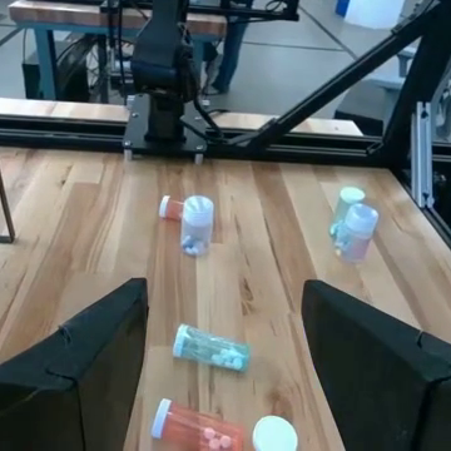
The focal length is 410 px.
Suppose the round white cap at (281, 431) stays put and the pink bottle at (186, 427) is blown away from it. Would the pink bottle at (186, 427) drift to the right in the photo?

no

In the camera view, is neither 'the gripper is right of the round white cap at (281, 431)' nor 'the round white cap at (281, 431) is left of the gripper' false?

no

